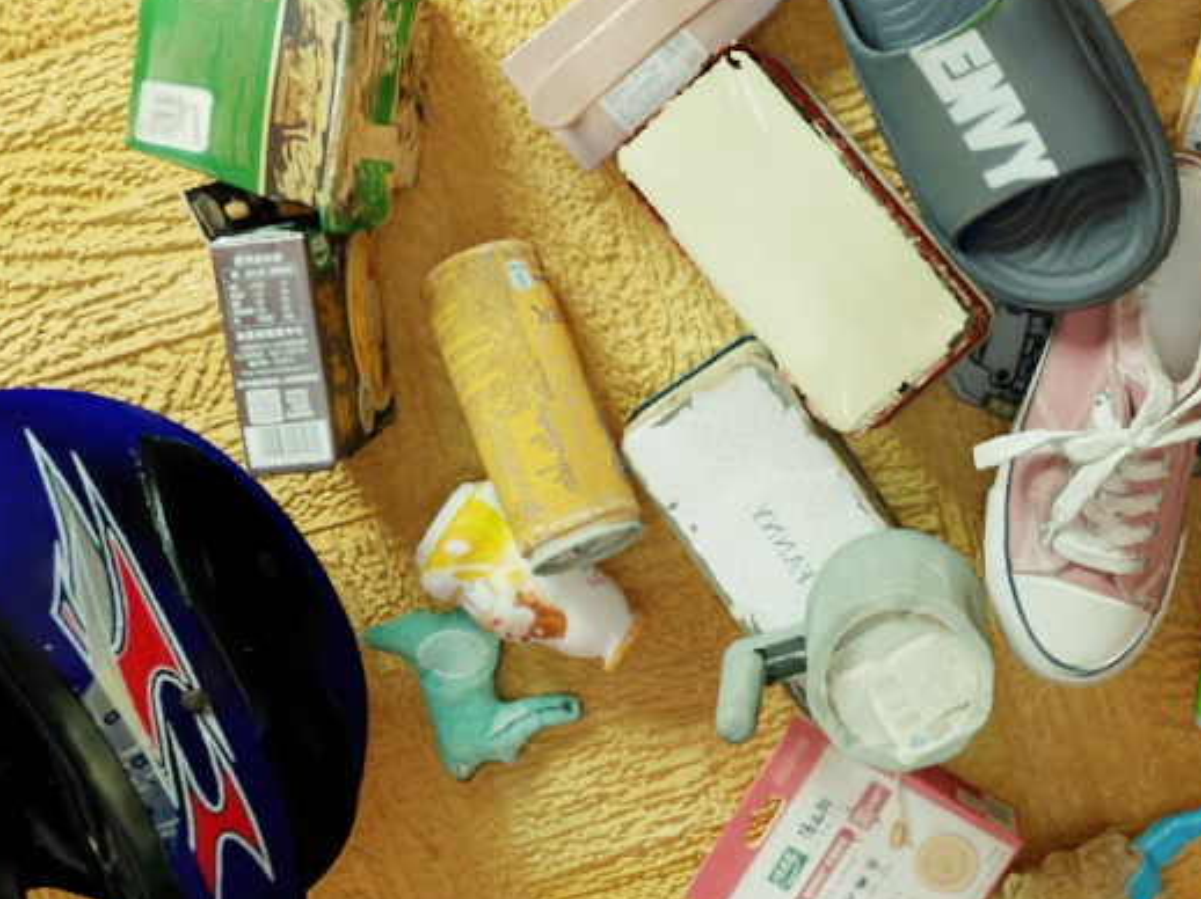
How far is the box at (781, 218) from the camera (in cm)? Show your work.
Opposite edges: (681, 93), (925, 390)
Physical size ~ 16.8 cm
Apparent size = sqrt((925 - 681)**2 + (390 - 93)**2) = 384 px
Focal length ~ 2130 px
Distance from the camera = focal length * physical size / apparent size = 2130 * 16.8 / 384 = 93.2 cm
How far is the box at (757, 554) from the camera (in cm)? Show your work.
Opposite edges: (690, 370), (808, 707)
Physical size ~ 16.7 cm
Apparent size = sqrt((808 - 690)**2 + (707 - 370)**2) = 357 px
Distance from the camera = focal length * physical size / apparent size = 2130 * 16.7 / 357 = 99.6 cm
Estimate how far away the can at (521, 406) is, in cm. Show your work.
Opposite edges: (466, 248), (589, 565)
Physical size ~ 15.4 cm
Apparent size = sqrt((589 - 466)**2 + (565 - 248)**2) = 340 px
Distance from the camera = focal length * physical size / apparent size = 2130 * 15.4 / 340 = 96.5 cm
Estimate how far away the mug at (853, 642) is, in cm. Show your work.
Opposite edges: (724, 660), (994, 660)
Physical size ~ 11.7 cm
Apparent size = 994 - 724 = 270 px
Distance from the camera = focal length * physical size / apparent size = 2130 * 11.7 / 270 = 92.3 cm
